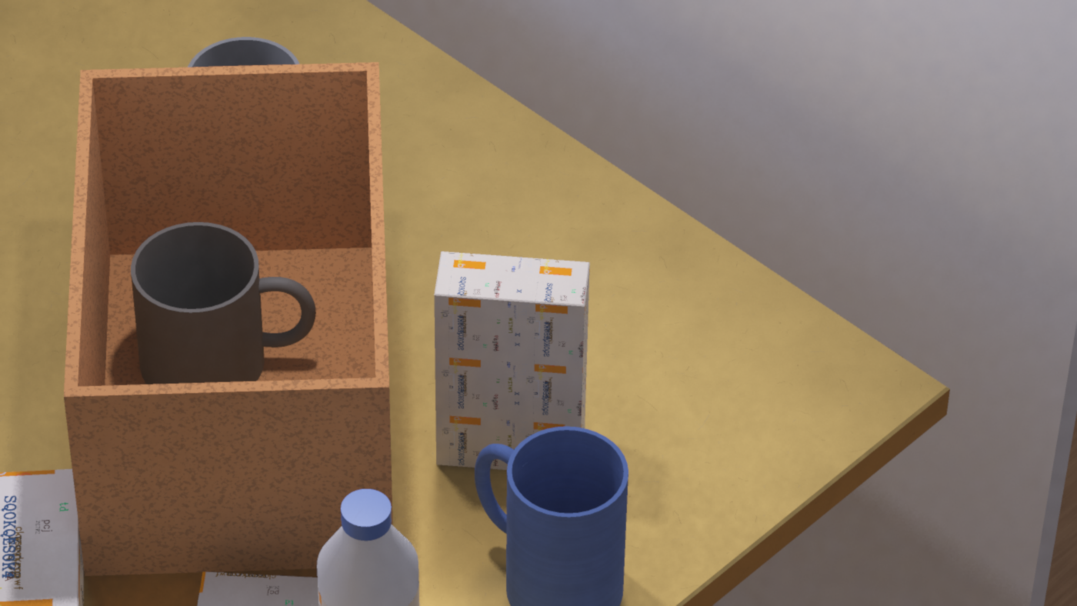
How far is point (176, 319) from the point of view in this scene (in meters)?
2.442

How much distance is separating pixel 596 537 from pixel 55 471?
1.201 feet

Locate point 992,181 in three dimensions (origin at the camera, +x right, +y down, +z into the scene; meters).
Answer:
(0.317, -0.085, 2.590)

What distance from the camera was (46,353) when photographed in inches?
99.91

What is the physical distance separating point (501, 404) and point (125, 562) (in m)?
0.265

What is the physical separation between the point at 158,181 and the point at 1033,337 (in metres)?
0.632

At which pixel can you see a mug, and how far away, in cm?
(561,517), 228.9 cm

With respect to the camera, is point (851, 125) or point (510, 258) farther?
point (851, 125)

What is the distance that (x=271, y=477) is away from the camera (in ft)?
7.679

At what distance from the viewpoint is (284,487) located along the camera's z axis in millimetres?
2348

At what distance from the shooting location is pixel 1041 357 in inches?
104.49

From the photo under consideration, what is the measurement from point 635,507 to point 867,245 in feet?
1.258

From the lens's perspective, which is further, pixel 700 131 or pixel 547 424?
pixel 700 131

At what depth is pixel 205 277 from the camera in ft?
8.293

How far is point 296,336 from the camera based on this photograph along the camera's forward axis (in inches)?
98.65

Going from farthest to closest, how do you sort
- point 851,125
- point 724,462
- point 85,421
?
point 851,125 → point 724,462 → point 85,421

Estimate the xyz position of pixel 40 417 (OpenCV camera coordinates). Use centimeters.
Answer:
(-33.5, 7.7, 249.6)

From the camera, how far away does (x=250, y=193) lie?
2.566m
